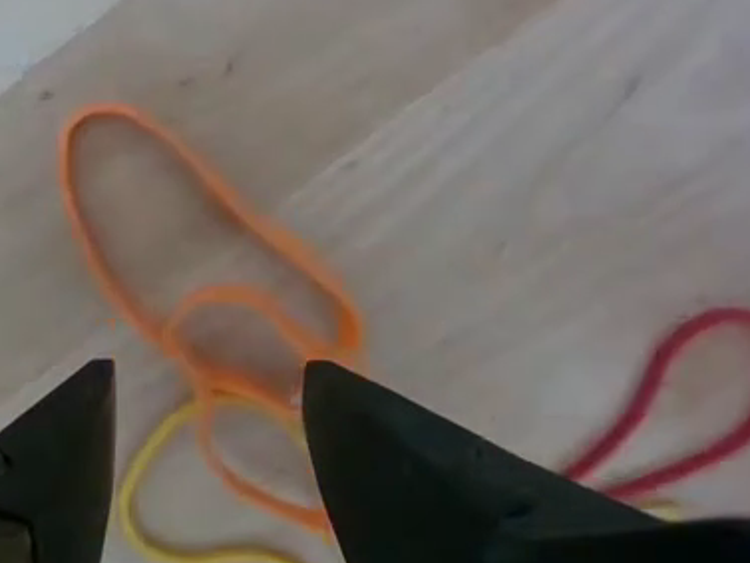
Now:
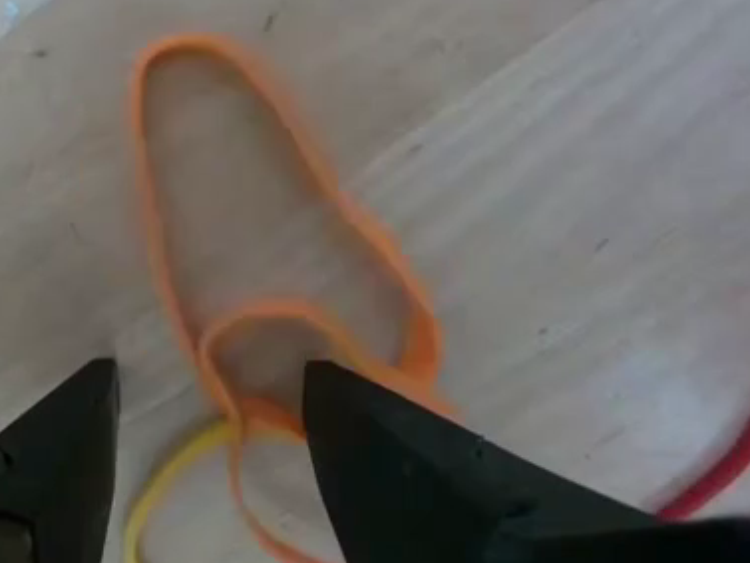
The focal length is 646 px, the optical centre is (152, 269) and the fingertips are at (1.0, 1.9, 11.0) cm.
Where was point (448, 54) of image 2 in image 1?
[372, 90]
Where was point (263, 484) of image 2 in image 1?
[237, 450]
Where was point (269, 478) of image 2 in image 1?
[242, 445]
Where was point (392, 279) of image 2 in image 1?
[318, 285]
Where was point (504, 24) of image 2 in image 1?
[413, 67]
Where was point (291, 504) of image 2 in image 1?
[264, 465]
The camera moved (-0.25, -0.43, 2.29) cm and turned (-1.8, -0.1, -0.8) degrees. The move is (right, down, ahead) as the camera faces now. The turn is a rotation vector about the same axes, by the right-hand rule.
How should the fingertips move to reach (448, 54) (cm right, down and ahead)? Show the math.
Same point in image 1: (372, 90)
Lens distortion: small
Without the rotation = (372, 90) rotated by (1.8, 0.1, 0.8) degrees = (378, 71)
Shift in x = 378 - 448 = -70 px
Pixels from centre = 378 - 152 = 226 px
Depth = (focal length * move right - pixels from centre * move ahead) / shift = (646 * (-0.25) - 226 * 2.29) / (-70) = (-161.5 - 517.54) / (-70) = -679.04 / (-70) = 9.7 cm
Right of the camera = (x - centre x) * depth / focal length = (448 - 152) * 9.7 / 646 = 4.4 cm
Down from the camera = (y - centre y) * depth / focal length = (54 - 269) * 9.7 / 646 = -3.2 cm
Offset = (right, down, depth) - fingertips = (4.4, -3.2, 9.7) - (1.0, 1.9, 11.0) = (3.4, -5.1, -1.3) cm
Between the fingers? no
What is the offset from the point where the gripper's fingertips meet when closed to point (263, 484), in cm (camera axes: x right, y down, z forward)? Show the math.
Same point in image 1: (237, 450)
Lens distortion: small
Without the rotation = (237, 450) rotated by (1.8, 0.1, 0.8) degrees = (235, 429)
Shift in y = 429 - 484 = -55 px
Pixels from centre = 429 - 269 = 160 px
Depth = (focal length * move down - pixels from centre * move ahead) / shift = (646 * (-0.43) - 160 * 2.29) / (-55) = (-277.78 - 366.4) / (-55) = -644.18 / (-55) = 11.7 cm
Right of the camera = (x - centre x) * depth / focal length = (263 - 152) * 11.7 / 646 = 2.0 cm
Down from the camera = (y - centre y) * depth / focal length = (484 - 269) * 11.7 / 646 = 3.9 cm
Offset = (right, down, depth) - fingertips = (2.0, 3.9, 11.7) - (1.0, 1.9, 11.0) = (1.0, 2.0, 0.7) cm
Between the fingers? no
